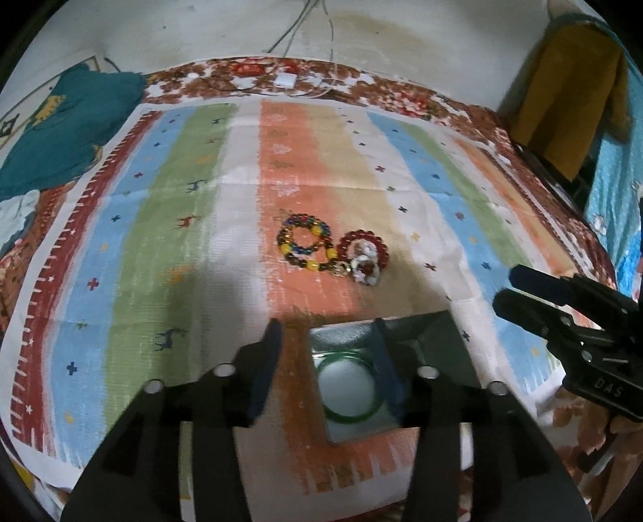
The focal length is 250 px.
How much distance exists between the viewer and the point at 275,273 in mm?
278

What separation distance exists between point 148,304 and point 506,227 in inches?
27.00

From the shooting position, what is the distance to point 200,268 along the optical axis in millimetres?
259

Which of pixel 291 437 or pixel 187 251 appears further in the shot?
pixel 187 251

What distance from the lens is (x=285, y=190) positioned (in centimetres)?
36.9

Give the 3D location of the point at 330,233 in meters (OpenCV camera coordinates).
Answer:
(0.007, -0.043, 0.334)

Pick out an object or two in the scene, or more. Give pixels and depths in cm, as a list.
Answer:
- striped pastel cloth (193, 224): 29.3 cm

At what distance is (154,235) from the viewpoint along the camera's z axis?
0.270 meters

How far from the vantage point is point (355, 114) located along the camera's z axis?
63.2 centimetres

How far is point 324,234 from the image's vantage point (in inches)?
12.97

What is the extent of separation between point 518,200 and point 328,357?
2.565 feet

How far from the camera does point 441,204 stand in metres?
0.440

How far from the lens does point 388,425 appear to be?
20.1 cm

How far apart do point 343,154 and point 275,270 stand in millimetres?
318

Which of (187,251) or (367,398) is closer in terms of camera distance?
(367,398)

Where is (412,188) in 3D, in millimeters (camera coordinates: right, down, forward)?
(168, -151, 447)

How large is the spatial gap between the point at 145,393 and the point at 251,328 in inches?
6.86

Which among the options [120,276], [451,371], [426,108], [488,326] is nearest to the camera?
[451,371]
